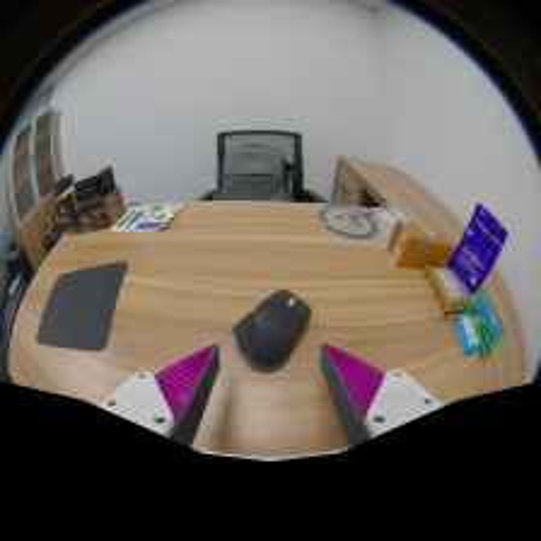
Question: Estimate depth: the mouse. Report lengths in centimetres. Leave out the unit.
Answer: 23.3

Question: How broad is the mouse, in centimetres? Leave out the unit.
Answer: 6.4

